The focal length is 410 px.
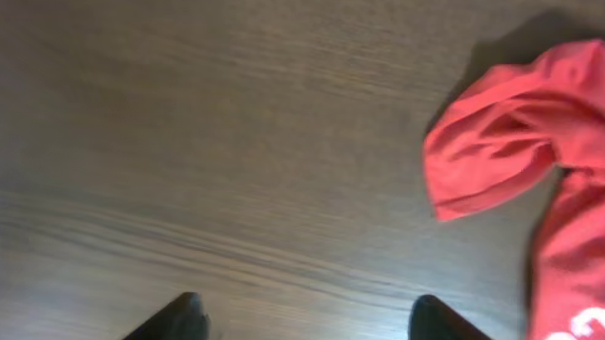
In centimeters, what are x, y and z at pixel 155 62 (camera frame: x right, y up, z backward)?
(-12.0, 8.8, -33.1)

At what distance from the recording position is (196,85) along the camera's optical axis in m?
0.333

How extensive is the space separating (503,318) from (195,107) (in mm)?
318

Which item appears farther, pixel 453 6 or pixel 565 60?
pixel 453 6

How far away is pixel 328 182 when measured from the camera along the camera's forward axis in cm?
33.9

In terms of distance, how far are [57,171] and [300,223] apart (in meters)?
0.208

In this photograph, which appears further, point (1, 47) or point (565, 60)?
point (1, 47)

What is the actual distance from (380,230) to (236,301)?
0.449 feet

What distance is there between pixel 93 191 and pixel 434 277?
29.7 cm

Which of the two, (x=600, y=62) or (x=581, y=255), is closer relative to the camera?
(x=600, y=62)

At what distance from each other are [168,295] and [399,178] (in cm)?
21.9

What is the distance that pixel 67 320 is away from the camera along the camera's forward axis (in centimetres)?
35.1

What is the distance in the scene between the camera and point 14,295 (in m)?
0.349

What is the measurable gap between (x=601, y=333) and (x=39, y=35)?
51.2 cm

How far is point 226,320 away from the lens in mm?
350

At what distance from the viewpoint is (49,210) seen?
1.122 ft

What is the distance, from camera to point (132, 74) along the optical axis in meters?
0.332

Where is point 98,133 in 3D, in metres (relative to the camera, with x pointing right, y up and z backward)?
(-0.168, 0.030, -0.337)

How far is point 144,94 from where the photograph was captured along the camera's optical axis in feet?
1.095

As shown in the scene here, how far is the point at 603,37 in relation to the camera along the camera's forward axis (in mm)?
329

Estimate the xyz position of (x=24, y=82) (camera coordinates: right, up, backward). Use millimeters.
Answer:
(-228, 72, -333)
